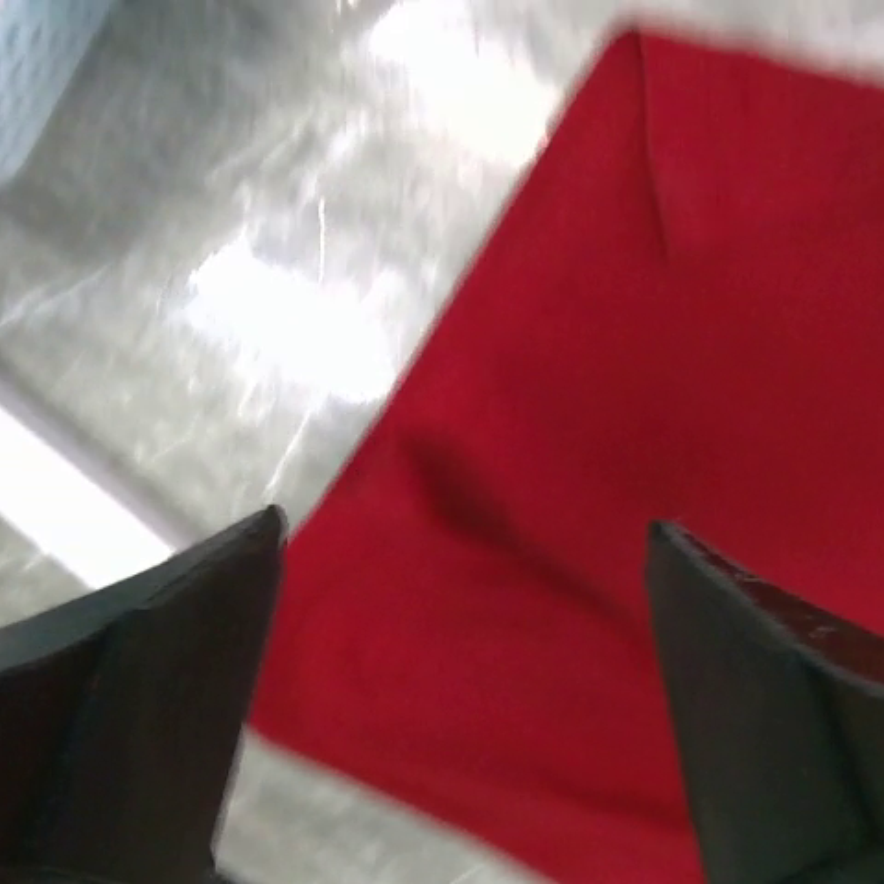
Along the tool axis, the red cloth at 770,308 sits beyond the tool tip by 11.1 cm.
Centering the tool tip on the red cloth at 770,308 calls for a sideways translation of 9.9 cm right.
